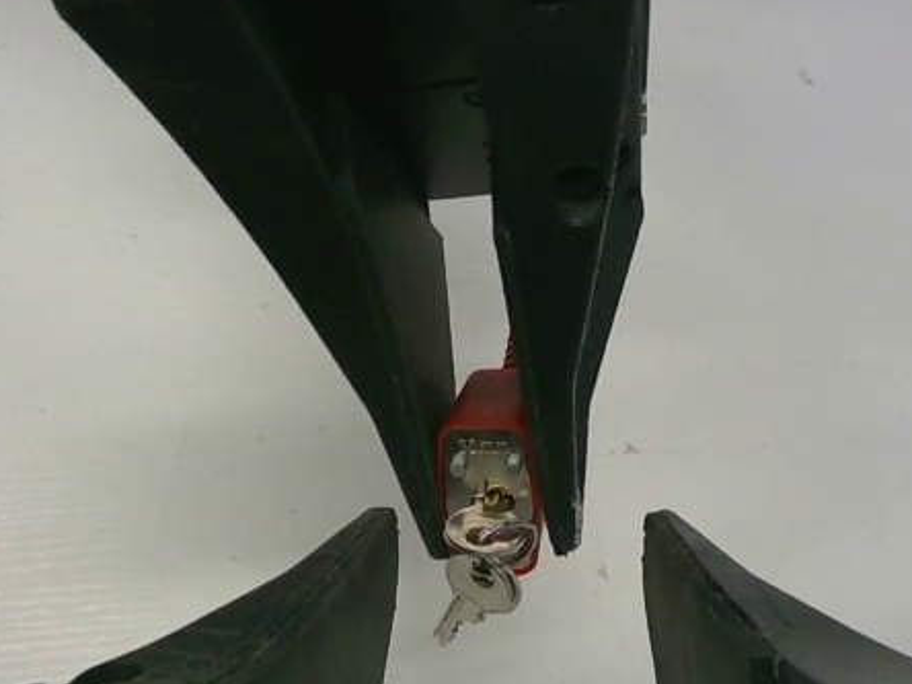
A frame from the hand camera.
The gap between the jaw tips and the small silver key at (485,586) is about 0.5 inches.
